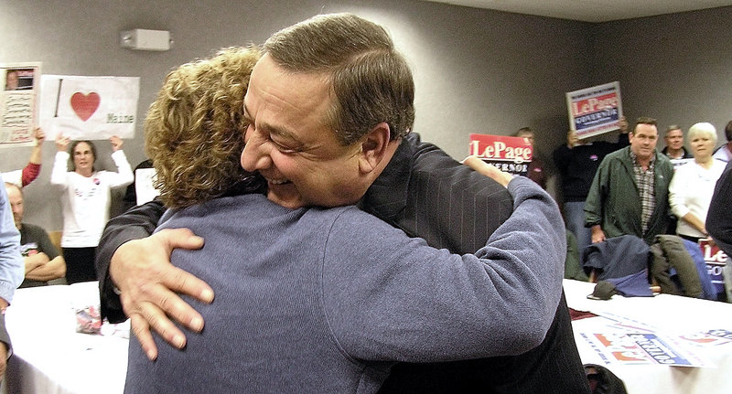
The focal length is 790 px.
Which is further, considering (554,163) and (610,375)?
(554,163)

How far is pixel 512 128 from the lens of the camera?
403 inches

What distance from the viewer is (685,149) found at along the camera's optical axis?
8969 mm

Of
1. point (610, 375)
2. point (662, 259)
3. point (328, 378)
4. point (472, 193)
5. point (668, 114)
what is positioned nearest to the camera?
point (328, 378)

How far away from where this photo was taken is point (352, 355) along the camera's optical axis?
924 millimetres

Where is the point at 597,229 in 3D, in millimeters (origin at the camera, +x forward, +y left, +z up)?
(7398, -2164, -307)

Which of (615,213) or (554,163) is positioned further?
(554,163)

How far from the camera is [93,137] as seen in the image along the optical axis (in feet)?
19.3

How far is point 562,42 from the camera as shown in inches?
433

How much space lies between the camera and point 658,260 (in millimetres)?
4324

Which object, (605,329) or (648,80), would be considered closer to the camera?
(605,329)

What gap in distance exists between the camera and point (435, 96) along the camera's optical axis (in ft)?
30.7

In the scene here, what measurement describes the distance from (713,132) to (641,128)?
1.99 feet

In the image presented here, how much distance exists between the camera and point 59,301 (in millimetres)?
3416

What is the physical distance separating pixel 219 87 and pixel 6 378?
2.01 m

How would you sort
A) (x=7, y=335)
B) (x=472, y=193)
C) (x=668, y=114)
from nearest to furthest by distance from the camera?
(x=472, y=193) < (x=7, y=335) < (x=668, y=114)

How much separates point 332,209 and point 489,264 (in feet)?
0.69

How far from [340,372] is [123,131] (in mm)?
5291

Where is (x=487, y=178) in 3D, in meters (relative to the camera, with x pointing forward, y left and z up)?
(1.19, -0.18, 0.03)

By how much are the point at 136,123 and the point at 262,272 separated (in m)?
6.12

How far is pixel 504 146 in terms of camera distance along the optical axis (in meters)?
3.52

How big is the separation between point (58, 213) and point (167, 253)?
18.9 ft

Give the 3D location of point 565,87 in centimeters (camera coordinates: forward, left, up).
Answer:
(1105, -278, 153)
